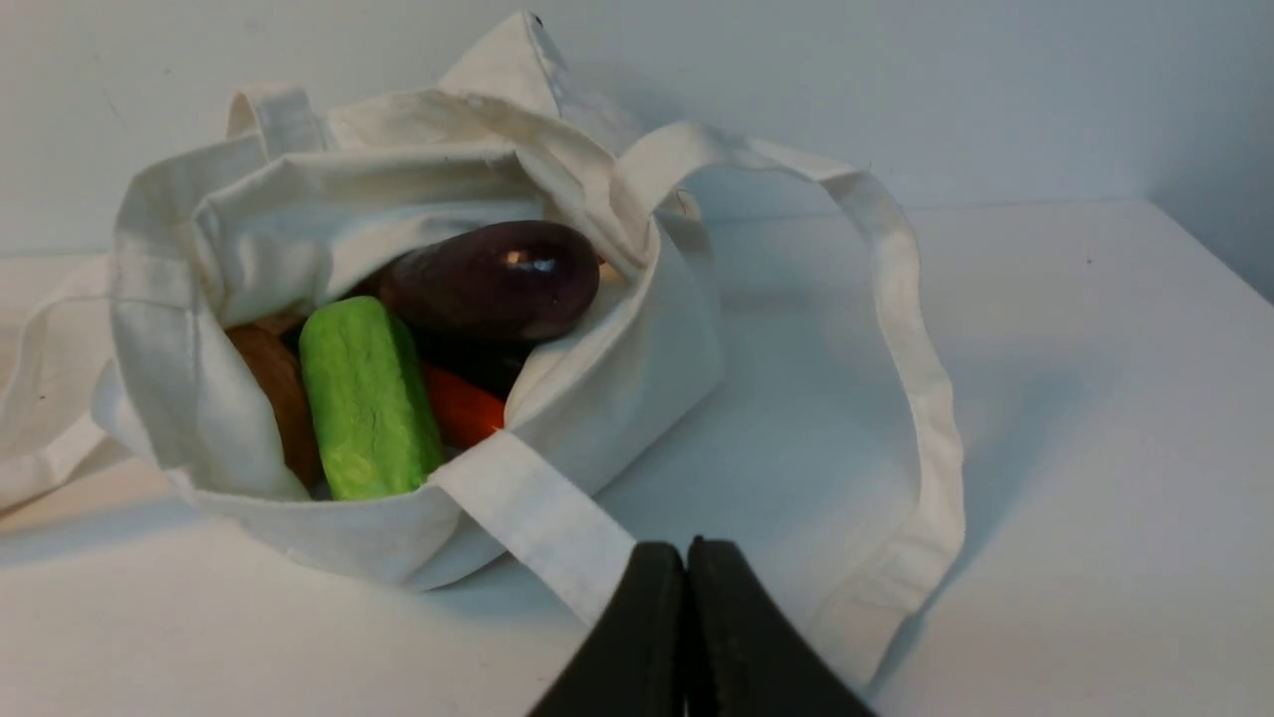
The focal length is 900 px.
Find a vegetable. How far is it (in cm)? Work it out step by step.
Position in the image: (360, 364)
Edges: (312, 412), (423, 384)
Span in pixels = √((423 - 312)² + (412 - 384)²) = 114 px
Real span ≈ 4.2 cm
Depth = focal length · real span / span in pixels = 900 · 4.2 / 114 = 33.2 cm
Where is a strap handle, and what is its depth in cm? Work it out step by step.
Position in the image: (272, 111)
Edges: (264, 84), (279, 156)
Span in pixels = √((279 - 264)² + (156 - 84)²) = 74 px
Real span ≈ 3.1 cm
Depth = focal length · real span / span in pixels = 900 · 3.1 / 74 = 37.7 cm
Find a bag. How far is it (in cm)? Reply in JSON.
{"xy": [267, 217], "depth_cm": 38.1}
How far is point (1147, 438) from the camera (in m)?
0.37
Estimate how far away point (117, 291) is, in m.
0.31
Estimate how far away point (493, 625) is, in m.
0.32
